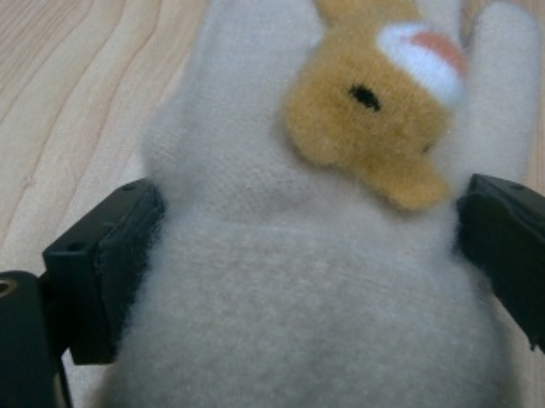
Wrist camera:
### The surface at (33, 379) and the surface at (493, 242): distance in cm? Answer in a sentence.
The surface at (33, 379) and the surface at (493, 242) are 8 cm apart.

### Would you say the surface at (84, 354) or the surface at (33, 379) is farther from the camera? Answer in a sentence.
Of the surface at (84, 354) and the surface at (33, 379), the one sitting further away is the surface at (84, 354).

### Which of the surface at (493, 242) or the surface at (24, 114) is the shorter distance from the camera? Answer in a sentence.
Between the surface at (493, 242) and the surface at (24, 114), the one more in the foreground is the surface at (493, 242).

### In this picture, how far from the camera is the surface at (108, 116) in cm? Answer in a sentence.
The z-distance from the camera to the surface at (108, 116) is 12 cm.

